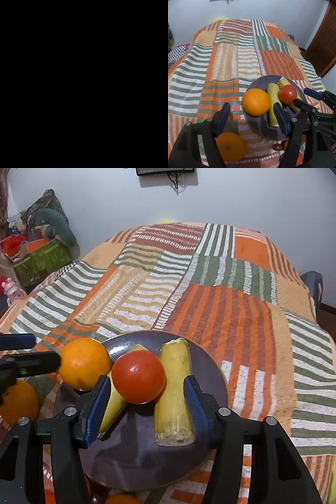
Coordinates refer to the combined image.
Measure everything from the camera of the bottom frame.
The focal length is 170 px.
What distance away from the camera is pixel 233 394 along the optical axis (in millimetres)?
169

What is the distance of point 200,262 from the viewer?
1.254 feet

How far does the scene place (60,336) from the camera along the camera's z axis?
24.7 cm

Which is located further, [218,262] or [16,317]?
[218,262]

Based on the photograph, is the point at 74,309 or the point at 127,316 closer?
the point at 127,316

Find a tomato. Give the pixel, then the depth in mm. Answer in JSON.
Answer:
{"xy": [138, 376], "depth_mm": 125}

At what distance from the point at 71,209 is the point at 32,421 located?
1.676 metres

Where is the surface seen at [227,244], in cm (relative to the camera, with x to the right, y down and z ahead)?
(18.5, -26.9, 42.3)

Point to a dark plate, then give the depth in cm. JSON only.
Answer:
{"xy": [140, 462], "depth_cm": 12.1}

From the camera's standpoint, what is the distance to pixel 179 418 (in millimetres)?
124

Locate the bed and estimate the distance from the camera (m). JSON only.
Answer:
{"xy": [245, 311], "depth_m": 0.256}

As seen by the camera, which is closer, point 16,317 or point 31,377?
point 31,377

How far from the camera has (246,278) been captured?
32.5 centimetres

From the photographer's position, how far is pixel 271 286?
32.0 centimetres

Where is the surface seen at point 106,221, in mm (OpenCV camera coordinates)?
(-471, -962, 1073)

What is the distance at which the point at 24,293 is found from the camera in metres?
0.681

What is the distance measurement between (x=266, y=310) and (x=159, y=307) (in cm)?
19.3

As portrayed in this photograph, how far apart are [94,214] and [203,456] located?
1.578m

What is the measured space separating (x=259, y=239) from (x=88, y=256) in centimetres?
56.6

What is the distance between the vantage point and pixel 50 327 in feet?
0.894
